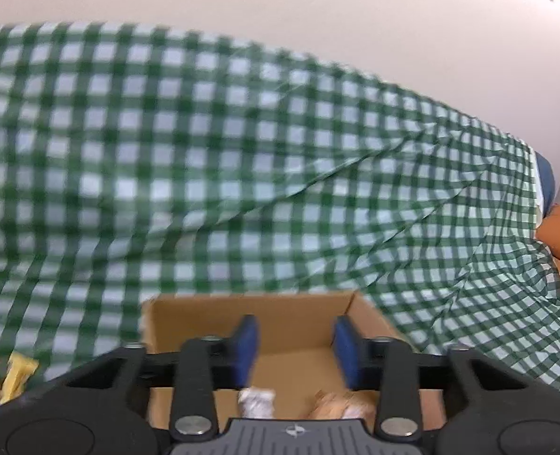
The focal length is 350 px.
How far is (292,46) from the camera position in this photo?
0.724 metres

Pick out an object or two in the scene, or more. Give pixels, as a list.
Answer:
- box (259, 310)

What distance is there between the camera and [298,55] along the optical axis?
65.3cm

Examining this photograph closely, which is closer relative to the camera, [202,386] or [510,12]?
[202,386]

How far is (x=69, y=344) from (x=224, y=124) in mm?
443

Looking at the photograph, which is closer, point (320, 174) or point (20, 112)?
point (20, 112)

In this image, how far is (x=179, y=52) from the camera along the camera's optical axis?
0.551m

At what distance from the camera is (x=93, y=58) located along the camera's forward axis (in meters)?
0.491

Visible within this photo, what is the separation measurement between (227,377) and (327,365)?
414 millimetres

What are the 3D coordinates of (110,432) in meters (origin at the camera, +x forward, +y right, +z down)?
(0.053, -0.033, 0.038)

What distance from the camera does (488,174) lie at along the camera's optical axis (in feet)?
3.095

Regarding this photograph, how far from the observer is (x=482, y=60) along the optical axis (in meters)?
0.945

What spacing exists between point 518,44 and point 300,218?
1168mm

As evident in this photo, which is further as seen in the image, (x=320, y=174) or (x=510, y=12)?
(x=510, y=12)

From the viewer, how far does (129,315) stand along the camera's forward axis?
1.641 ft

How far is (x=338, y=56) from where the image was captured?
2.521ft

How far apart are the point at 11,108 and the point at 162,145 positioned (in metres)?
0.282

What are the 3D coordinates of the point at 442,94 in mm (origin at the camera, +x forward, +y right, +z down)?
(918, 480, -405)
